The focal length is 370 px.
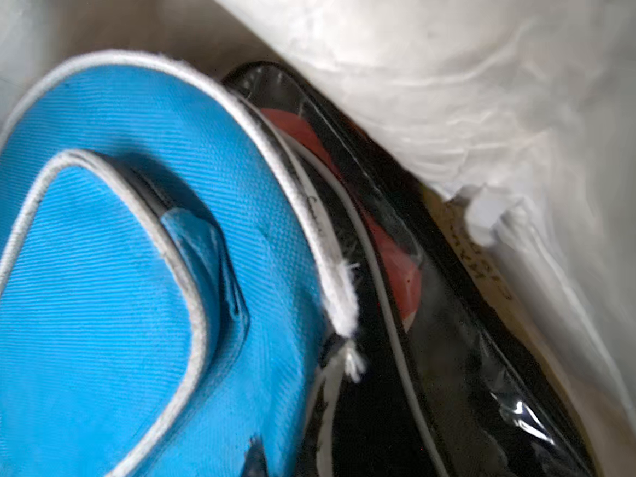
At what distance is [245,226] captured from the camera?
9.6 centimetres

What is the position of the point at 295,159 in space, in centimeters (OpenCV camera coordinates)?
(-0.7, -2.0, 10.1)

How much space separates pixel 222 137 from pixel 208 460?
3.42 inches

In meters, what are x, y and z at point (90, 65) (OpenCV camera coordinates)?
(-0.077, -0.054, 0.117)

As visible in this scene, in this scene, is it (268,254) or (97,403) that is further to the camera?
(97,403)

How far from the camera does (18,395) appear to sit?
136 mm

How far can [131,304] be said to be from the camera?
0.108 meters

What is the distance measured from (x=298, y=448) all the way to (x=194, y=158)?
76 mm

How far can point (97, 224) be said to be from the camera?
11.2 cm

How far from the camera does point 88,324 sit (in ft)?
0.381

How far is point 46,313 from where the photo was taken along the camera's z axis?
12.5 centimetres

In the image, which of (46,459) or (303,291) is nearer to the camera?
(303,291)

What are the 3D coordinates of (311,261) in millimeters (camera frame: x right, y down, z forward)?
(-2, 6, 94)

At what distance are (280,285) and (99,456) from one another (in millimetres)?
92

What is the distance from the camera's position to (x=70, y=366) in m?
0.121

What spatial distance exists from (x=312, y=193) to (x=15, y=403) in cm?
14.9

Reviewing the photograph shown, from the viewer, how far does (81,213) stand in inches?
4.51

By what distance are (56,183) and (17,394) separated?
0.086m

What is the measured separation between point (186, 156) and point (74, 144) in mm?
50

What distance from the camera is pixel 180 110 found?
0.105 metres

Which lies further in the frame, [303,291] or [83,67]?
[83,67]
